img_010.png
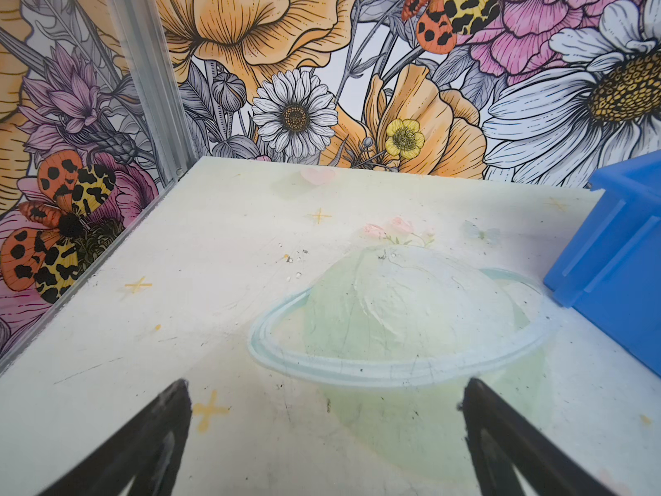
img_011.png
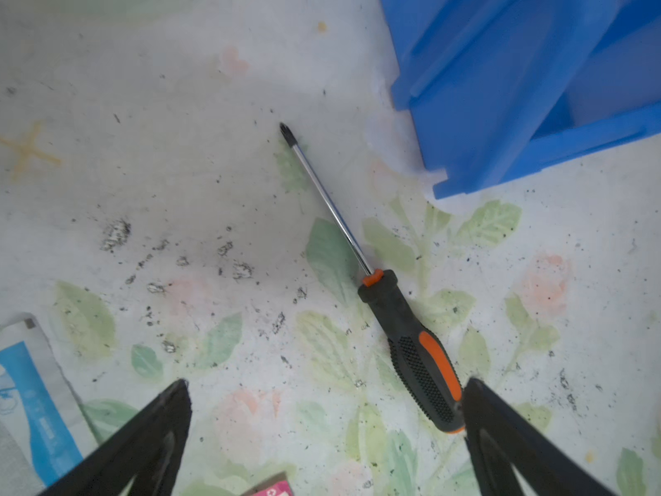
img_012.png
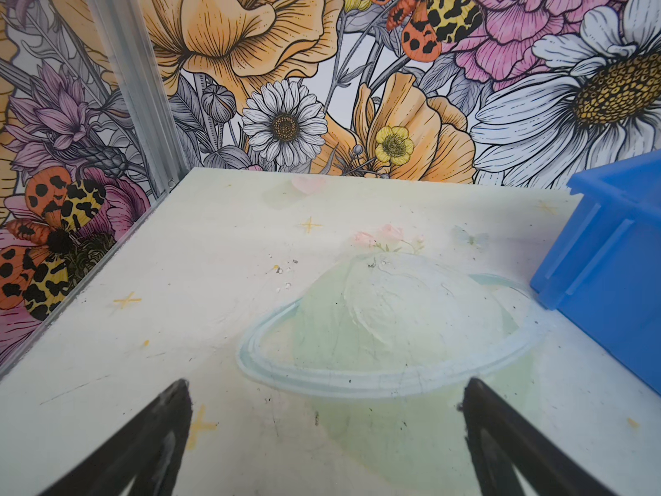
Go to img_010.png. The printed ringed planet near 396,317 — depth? The depth is 241 millimeters.
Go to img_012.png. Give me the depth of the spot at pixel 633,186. That's 243 millimeters.
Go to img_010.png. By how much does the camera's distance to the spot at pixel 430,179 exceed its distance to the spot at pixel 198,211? I'd say 74 millimeters.
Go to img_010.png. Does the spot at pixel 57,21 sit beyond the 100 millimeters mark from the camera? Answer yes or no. Yes
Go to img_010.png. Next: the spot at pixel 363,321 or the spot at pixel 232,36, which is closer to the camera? Pretty sure it's the spot at pixel 363,321.
